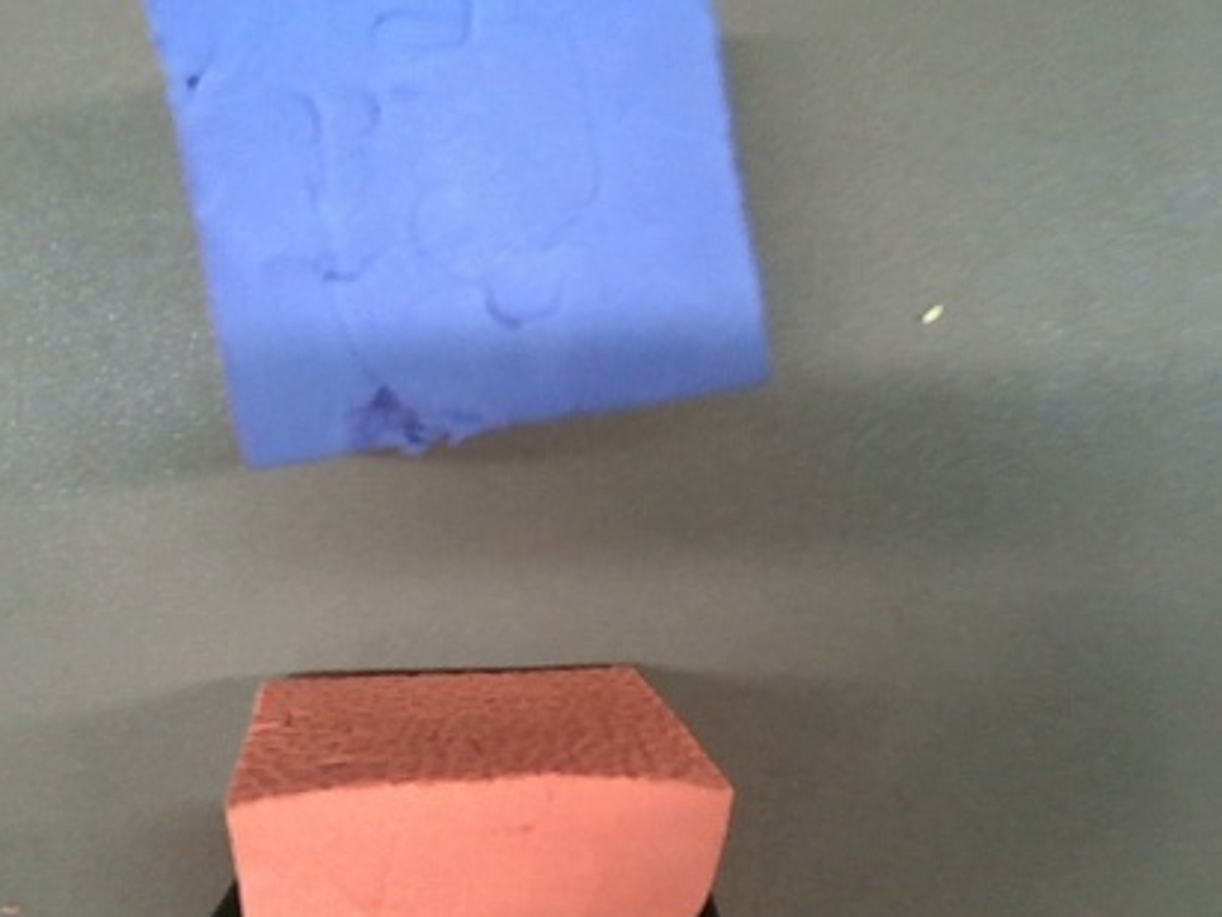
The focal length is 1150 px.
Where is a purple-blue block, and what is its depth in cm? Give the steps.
Position in the image: (455, 155)
Edges: (190, 208), (732, 121)
Apparent size = sqrt((732 - 190)^2 + (208 - 121)^2) = 549 px
True size: about 6.0 cm
Depth = focal length * true size / apparent size = 1150 * 6.0 / 549 = 12.6 cm
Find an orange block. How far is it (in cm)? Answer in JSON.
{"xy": [479, 832], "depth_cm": 13.2}
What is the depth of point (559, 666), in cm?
19.4
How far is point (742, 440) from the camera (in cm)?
19.2
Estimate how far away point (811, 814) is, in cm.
20.0
